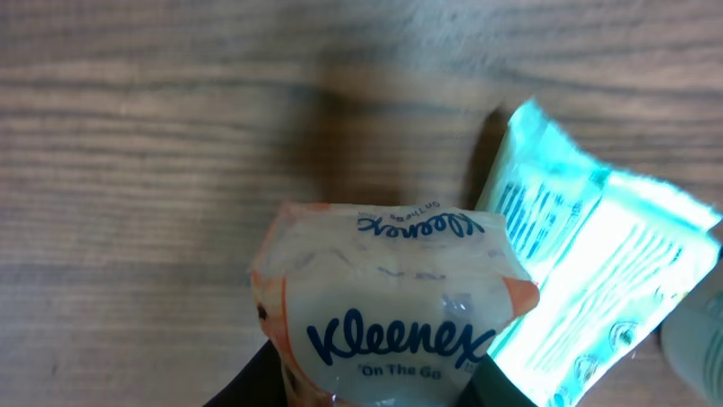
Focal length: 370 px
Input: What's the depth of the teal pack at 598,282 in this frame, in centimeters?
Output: Maybe 10.8 centimeters.
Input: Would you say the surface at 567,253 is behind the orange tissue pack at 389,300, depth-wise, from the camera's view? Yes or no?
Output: Yes
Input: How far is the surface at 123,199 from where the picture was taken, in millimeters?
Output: Estimated at 134 millimeters.
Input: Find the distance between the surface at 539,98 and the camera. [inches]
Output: Looks like 4.8 inches.
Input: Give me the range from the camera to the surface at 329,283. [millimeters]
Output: Close to 61 millimeters.
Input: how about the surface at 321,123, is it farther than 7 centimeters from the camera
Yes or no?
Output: Yes
